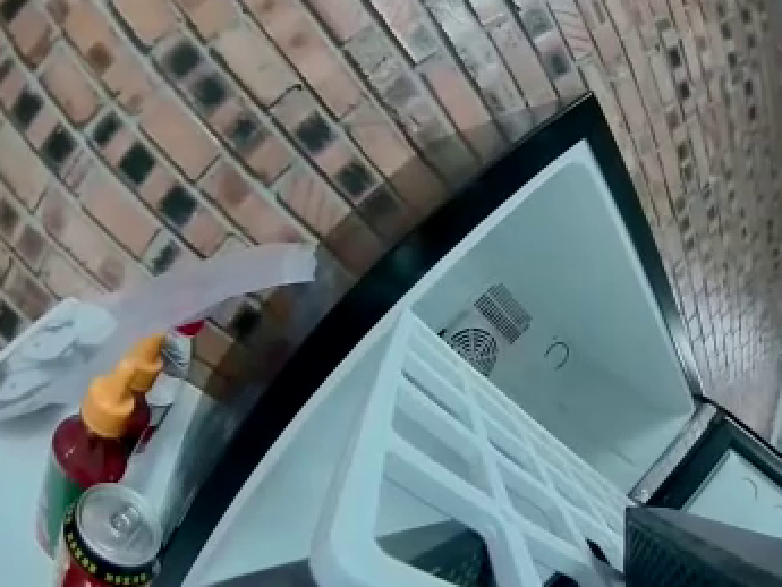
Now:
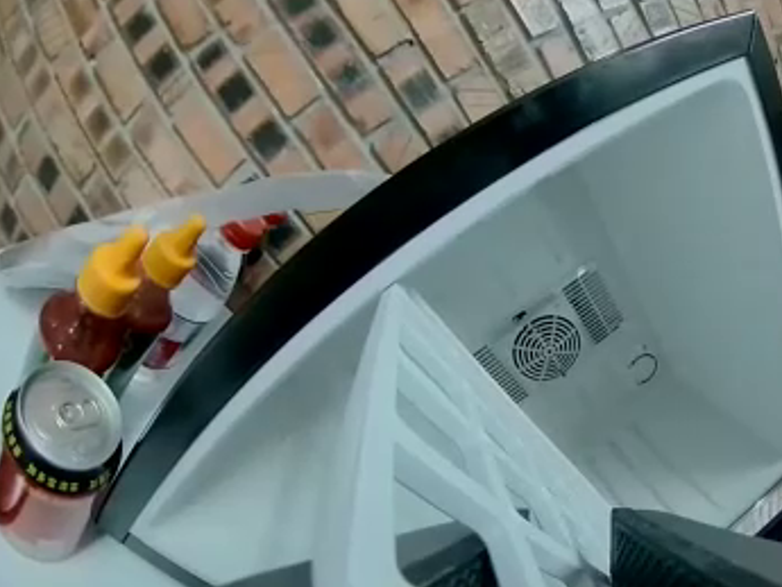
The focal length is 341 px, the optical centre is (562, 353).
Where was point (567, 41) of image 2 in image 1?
[450, 62]
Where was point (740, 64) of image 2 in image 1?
[582, 147]
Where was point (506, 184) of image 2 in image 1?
[412, 297]
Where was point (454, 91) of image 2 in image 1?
[347, 129]
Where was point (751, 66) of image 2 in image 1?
[592, 145]
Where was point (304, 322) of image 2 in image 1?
[294, 416]
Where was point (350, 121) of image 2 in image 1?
[252, 174]
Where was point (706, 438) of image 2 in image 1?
[616, 407]
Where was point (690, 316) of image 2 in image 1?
[584, 314]
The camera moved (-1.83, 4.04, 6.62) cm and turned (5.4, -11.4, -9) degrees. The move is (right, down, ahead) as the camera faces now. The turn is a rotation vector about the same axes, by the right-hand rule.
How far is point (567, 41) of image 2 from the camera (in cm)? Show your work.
In image 1: (450, 62)
Lens distortion: too large to triangulate
Depth by eye ~ 36.3 cm
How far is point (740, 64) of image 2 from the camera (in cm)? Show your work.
In image 1: (582, 147)
Lens distortion: too large to triangulate
Depth by eye ~ 12.7 cm
